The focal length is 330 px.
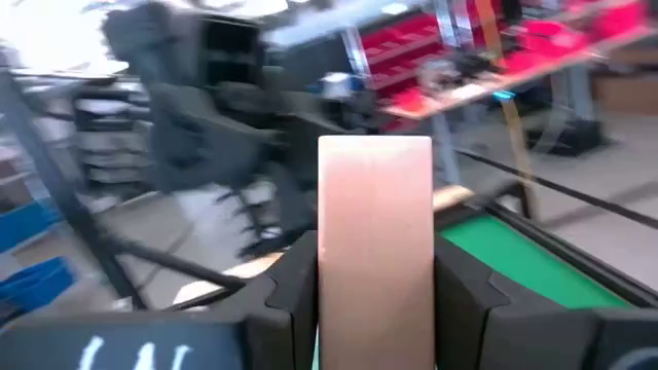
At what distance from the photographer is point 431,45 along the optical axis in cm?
349.2

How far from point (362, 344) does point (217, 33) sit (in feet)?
0.711

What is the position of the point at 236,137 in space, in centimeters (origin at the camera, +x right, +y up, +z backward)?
(-4.4, 2.3, -15.5)

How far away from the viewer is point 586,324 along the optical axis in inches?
1.59

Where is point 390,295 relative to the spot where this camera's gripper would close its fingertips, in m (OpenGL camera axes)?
(0.004, -0.008, 0.030)

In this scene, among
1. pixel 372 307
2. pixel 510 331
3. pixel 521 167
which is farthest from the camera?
pixel 521 167

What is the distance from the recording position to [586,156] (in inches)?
94.22

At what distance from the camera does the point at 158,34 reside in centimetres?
23.0

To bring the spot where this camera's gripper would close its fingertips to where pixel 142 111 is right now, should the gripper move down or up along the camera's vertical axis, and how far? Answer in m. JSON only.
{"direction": "up", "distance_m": 0.060}

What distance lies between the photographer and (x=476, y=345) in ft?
0.214

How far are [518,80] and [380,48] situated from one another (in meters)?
1.705

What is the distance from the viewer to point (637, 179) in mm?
1938

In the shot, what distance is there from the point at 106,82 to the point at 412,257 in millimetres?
197

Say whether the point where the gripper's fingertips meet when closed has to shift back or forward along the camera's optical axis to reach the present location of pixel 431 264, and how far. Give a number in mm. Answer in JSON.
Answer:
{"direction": "back", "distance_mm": 26}

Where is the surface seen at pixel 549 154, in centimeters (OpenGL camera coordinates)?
(175.9, 25.9, -264.0)

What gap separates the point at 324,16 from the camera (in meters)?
3.498

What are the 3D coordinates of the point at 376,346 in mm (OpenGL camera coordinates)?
(11, -38, -79)

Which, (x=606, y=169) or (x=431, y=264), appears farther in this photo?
(x=606, y=169)

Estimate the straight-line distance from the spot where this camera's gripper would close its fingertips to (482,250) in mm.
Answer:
516

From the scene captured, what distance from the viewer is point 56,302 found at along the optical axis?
269.7 centimetres

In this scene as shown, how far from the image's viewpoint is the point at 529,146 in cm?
280.9

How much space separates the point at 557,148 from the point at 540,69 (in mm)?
704

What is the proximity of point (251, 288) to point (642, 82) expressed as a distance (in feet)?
11.995

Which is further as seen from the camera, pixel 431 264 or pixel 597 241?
pixel 597 241

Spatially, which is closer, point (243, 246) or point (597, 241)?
point (597, 241)

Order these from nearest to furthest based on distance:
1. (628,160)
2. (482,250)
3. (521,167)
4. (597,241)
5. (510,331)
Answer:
(510,331) < (482,250) < (597,241) < (628,160) < (521,167)

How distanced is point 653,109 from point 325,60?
2.880m
